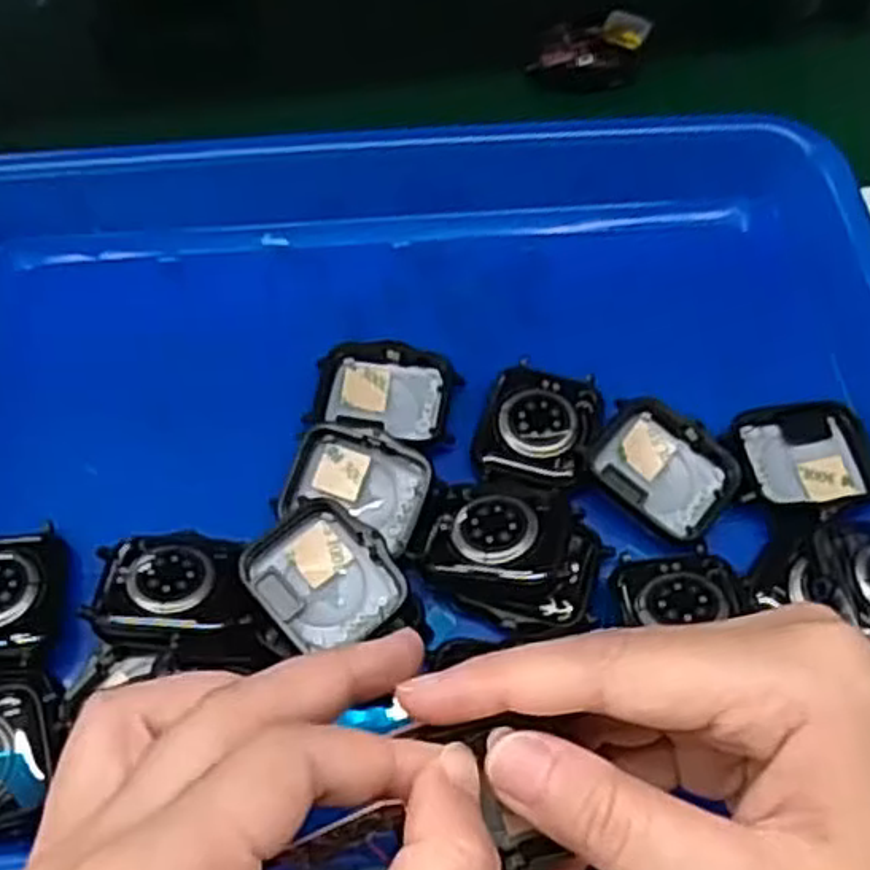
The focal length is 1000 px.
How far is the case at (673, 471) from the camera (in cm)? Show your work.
Edge pixels: (607, 423), (720, 512)
Physical size ≈ 4.4 cm
Size in the image = √((720 − 607)² + (512 − 423)²) = 144 px
Distance from the camera = focal length × physical size ÷ size in the image = 1000 × 4.4 ÷ 144 = 30.6 cm
